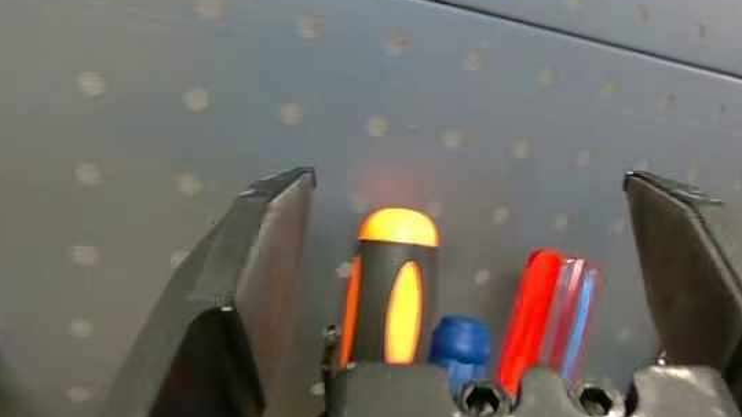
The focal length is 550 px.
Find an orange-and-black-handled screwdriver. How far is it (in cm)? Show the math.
Position in the image: (387, 317)
Opposite edges: (348, 283), (434, 295)
Apparent size = sqrt((434 - 348)^2 + (295 - 283)^2) = 87 px
True size: about 2.4 cm
Distance from the camera = focal length * true size / apparent size = 550 * 2.4 / 87 = 15.2 cm
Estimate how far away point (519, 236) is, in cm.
19.0
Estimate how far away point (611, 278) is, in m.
0.21
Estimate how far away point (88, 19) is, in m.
0.13
